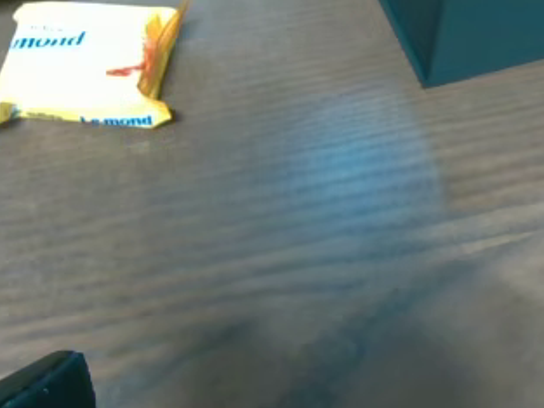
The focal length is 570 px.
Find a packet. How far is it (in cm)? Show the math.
Pixel: (86, 63)
Opposite edges: (0, 69), (165, 67)
Size in pixels = √((165 - 0)² + (69 - 67)²) = 165 px
True size ≈ 6.1 cm
Distance = focal length × true size / size in pixels = 570 × 6.1 / 165 = 21.1 cm
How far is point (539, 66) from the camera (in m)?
0.250
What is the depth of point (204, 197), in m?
0.215
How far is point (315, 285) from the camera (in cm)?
19.8
